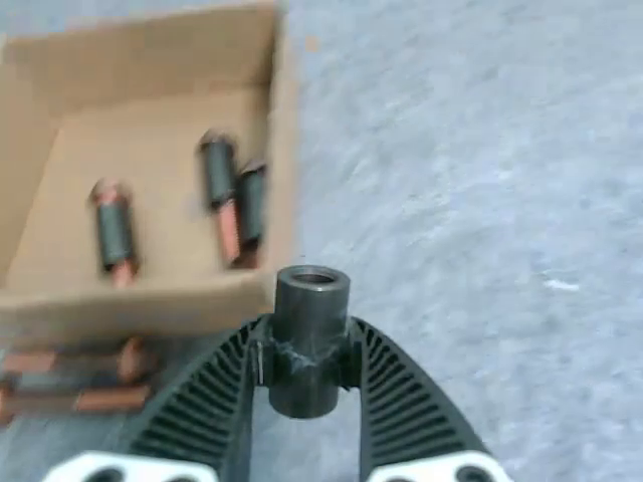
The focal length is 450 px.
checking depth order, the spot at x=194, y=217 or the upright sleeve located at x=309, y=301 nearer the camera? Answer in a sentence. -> Of the spot at x=194, y=217 and the upright sleeve located at x=309, y=301, the shallower in depth is the upright sleeve located at x=309, y=301.
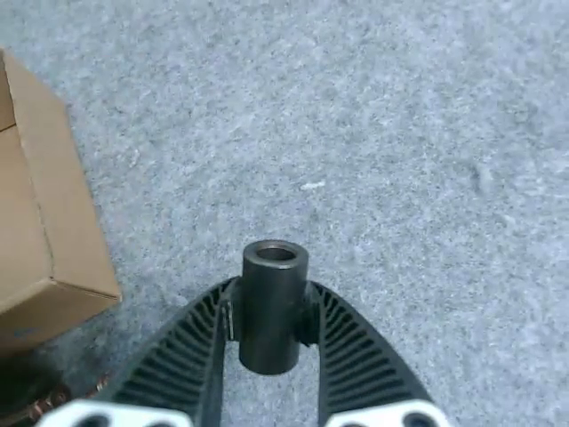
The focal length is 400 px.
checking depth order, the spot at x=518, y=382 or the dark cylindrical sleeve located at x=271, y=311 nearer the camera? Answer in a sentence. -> Of the spot at x=518, y=382 and the dark cylindrical sleeve located at x=271, y=311, the shallower in depth is the dark cylindrical sleeve located at x=271, y=311.
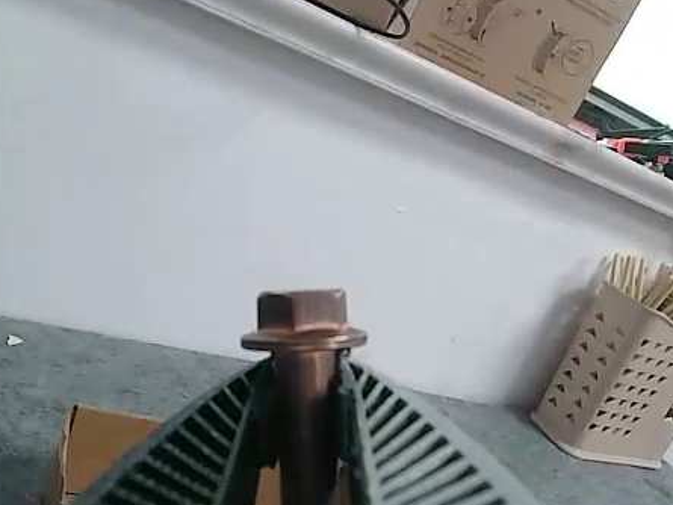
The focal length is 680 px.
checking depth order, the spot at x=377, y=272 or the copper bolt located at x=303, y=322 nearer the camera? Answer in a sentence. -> Of the spot at x=377, y=272 and the copper bolt located at x=303, y=322, the shallower in depth is the copper bolt located at x=303, y=322.
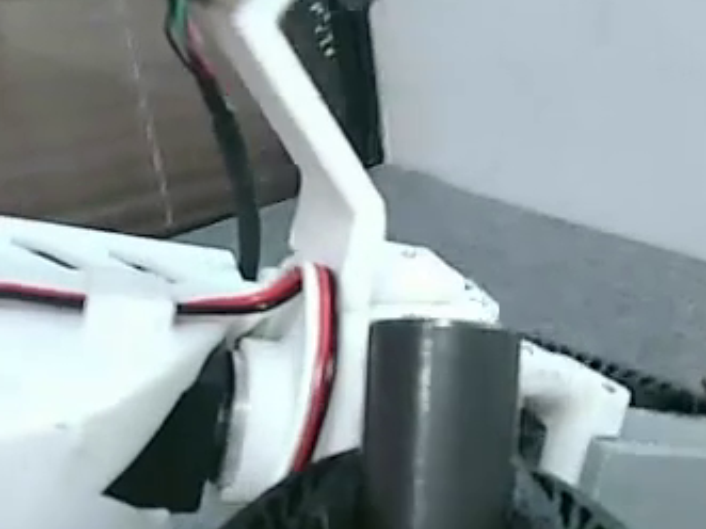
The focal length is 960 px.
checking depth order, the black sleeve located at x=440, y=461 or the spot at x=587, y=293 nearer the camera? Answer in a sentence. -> Of the black sleeve located at x=440, y=461 and the spot at x=587, y=293, the shallower in depth is the black sleeve located at x=440, y=461.
